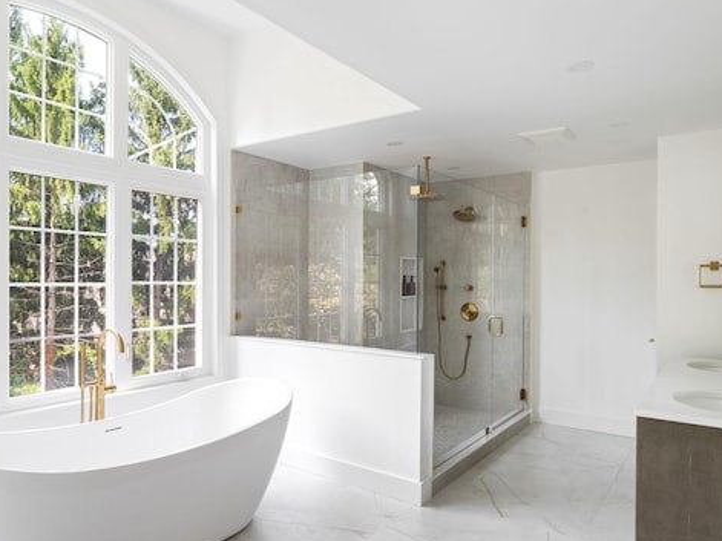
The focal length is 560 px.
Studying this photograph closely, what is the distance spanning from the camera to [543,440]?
14.8ft

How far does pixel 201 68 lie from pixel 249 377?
2.30 meters

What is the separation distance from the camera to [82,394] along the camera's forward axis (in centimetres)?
317

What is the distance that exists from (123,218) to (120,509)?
202 centimetres

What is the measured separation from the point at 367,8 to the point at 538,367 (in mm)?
3770

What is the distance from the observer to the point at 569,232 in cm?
490

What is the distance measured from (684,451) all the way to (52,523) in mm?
2479

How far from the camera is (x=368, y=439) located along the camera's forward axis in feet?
11.6

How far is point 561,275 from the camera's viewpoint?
494 centimetres

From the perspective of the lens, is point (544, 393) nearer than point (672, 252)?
No

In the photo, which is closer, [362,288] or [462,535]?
[462,535]

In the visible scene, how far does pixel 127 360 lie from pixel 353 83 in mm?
2325

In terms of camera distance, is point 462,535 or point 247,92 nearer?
point 462,535

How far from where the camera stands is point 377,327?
149 inches

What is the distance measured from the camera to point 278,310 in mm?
4363

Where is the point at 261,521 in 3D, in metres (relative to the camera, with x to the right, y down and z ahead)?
(-0.55, 1.39, 3.04)

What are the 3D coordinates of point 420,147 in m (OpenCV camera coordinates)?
(0.44, -0.89, 4.11)

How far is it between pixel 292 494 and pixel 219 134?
8.65 feet

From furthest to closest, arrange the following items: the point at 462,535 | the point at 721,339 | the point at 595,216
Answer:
1. the point at 595,216
2. the point at 721,339
3. the point at 462,535

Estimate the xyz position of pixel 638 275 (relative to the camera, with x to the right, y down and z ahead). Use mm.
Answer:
(2242, 40, 4564)

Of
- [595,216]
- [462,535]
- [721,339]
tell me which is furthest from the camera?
[595,216]

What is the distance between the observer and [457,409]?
4386 mm

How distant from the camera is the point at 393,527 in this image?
301cm
